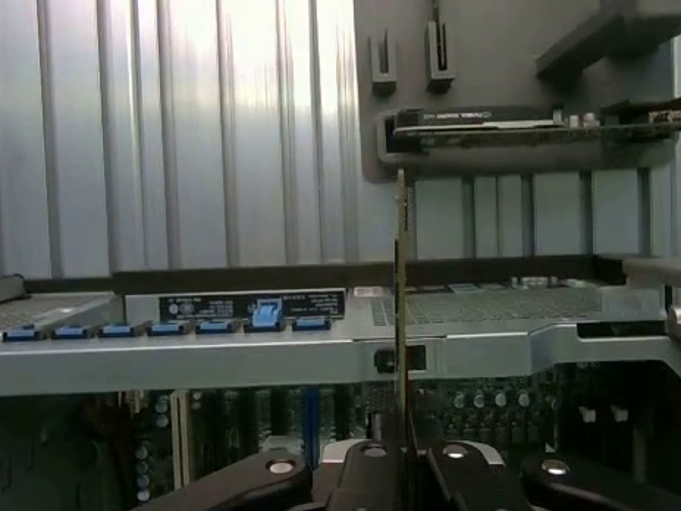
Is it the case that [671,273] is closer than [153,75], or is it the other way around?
[671,273]

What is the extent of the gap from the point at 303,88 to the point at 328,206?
79 mm

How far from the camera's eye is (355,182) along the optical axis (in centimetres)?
38.1

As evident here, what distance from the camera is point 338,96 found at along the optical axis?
0.378 m

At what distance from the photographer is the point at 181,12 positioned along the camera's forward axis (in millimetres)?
378

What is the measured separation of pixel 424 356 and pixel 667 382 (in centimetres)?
19.1

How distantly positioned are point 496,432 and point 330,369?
192 millimetres

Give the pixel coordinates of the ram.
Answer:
(399, 312)

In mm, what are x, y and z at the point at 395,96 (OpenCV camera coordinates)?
(35, -102, 366)

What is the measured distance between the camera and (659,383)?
33.4 cm

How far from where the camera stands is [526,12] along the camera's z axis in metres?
0.362

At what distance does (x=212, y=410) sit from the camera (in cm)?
37.7

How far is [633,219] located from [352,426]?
0.755 feet

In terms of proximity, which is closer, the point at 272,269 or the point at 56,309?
the point at 56,309

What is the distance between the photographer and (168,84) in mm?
381

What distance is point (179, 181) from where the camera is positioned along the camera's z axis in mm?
384

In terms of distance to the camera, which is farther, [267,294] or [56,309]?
[267,294]

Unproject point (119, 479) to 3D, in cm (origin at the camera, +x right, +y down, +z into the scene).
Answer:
(-13.9, 14.1, 37.3)
